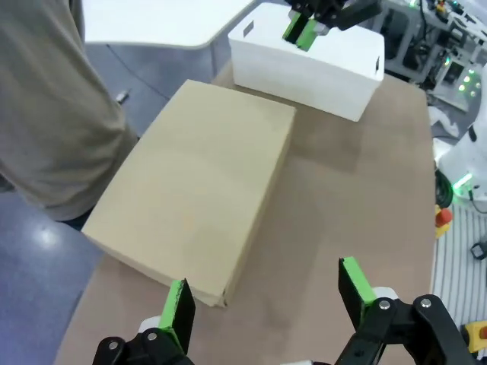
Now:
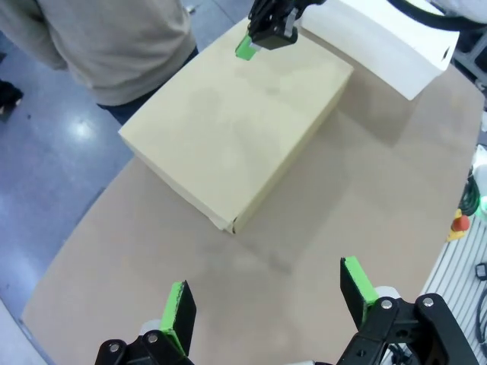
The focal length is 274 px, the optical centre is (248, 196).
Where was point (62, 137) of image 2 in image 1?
[28, 247]
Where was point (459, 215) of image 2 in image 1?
[439, 210]
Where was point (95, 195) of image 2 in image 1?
[75, 300]
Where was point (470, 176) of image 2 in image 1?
[436, 170]
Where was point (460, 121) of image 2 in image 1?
[409, 123]
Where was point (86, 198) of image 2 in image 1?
[67, 305]
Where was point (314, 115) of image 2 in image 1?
[272, 165]
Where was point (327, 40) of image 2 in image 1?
[262, 90]
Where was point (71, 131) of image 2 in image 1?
[37, 240]
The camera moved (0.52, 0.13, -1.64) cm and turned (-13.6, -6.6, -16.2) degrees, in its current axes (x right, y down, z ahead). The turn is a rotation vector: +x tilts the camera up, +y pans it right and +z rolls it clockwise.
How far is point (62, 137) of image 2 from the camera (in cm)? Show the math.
Match in image 1: (28, 247)
Lens distortion: too large to triangulate
Depth by eye ≈ 140.2 cm
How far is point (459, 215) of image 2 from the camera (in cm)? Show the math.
Match in image 1: (439, 210)
Lens distortion: too large to triangulate
Depth by eye ≈ 54.3 cm
